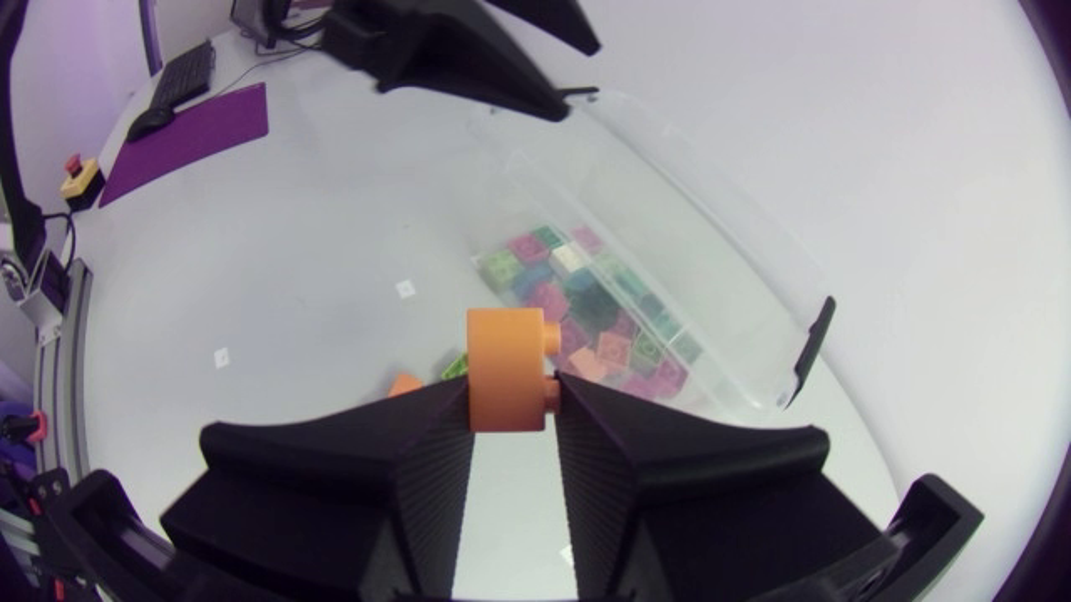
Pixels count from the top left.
How far should the jaws open to grab the orange brick at 507,368, in centimeters? Tell me briefly. -> My estimate is 2.0 centimeters.
What's the real length of the orange brick at 507,368, longest dimension, in centimeters? Tell me briefly. -> Roughly 3.1 centimeters.
What's the z-distance of the orange brick at 507,368 from the camera, in centimeters? Tell me briefly. -> I'd say 9.2 centimeters.
